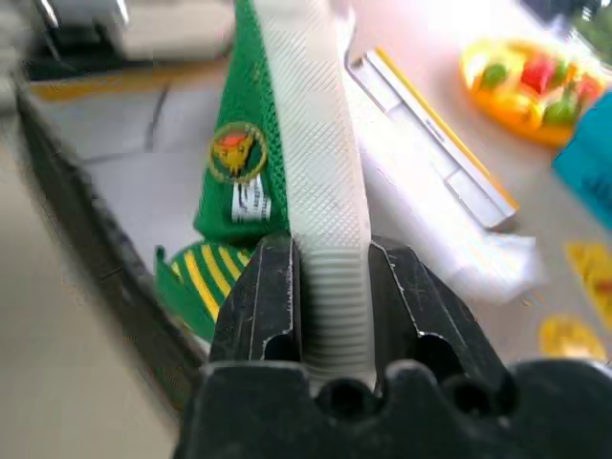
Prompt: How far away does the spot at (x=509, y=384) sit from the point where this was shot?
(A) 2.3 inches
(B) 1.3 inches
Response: A

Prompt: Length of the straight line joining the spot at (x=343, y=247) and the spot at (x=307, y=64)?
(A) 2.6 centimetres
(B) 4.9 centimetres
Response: B

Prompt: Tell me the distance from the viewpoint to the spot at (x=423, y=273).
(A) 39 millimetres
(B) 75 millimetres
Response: B

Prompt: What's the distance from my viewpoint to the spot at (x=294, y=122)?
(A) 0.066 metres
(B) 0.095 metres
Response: B

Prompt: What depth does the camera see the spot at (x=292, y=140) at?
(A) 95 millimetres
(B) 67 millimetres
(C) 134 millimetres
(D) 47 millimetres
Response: A

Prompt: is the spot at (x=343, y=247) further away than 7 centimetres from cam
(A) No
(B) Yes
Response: B

